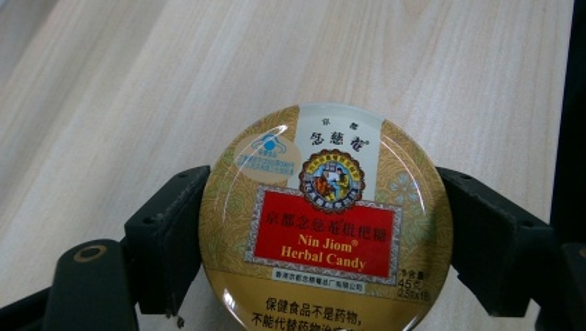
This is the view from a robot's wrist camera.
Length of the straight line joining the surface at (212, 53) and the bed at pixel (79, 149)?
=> not found
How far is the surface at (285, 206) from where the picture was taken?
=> 77 millimetres
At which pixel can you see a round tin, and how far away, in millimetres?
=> (325, 221), 76 millimetres
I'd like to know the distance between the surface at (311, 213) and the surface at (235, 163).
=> 24 millimetres
